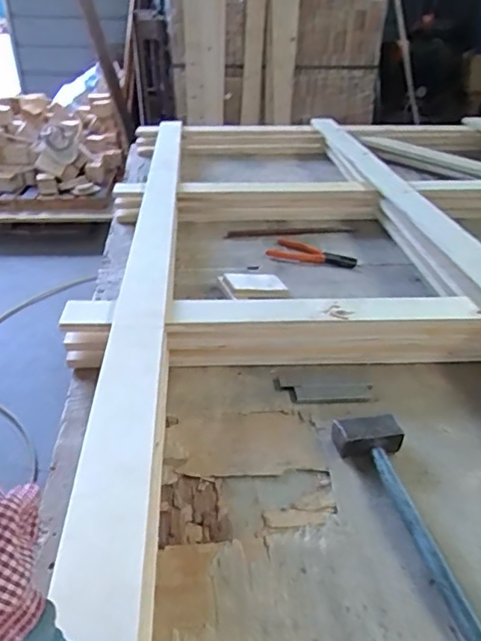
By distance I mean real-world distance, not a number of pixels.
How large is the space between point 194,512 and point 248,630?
0.146 meters

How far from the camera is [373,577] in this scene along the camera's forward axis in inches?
20.46

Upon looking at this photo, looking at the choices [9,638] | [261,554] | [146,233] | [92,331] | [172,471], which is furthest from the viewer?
[146,233]

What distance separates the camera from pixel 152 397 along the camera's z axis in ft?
1.951

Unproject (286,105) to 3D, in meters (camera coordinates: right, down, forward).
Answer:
(0.193, -0.910, 2.345)

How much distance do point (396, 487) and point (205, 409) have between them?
0.878 ft

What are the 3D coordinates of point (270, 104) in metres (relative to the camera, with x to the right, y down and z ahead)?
(0.125, -0.925, 2.373)

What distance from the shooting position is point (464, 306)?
830 millimetres

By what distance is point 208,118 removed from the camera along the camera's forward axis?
239.8 cm

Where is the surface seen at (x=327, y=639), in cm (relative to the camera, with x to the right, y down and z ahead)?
(7.9, 29.0, 46.4)

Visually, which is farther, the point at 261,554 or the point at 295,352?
the point at 295,352

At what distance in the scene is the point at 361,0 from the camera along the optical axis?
2.426 m

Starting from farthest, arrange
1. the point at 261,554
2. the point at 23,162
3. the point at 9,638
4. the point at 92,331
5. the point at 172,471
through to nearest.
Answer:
1. the point at 23,162
2. the point at 92,331
3. the point at 172,471
4. the point at 261,554
5. the point at 9,638

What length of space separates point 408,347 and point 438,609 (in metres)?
0.414

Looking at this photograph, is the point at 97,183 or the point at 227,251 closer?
the point at 227,251

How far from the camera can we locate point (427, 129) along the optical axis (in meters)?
1.984

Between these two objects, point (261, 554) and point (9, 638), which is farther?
point (261, 554)

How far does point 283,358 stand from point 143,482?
14.44 inches

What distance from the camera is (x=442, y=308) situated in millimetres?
815

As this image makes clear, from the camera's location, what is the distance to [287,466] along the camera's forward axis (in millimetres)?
639

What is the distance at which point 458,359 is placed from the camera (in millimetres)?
833

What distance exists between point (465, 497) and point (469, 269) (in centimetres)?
48.7

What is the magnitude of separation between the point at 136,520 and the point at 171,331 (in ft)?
1.172
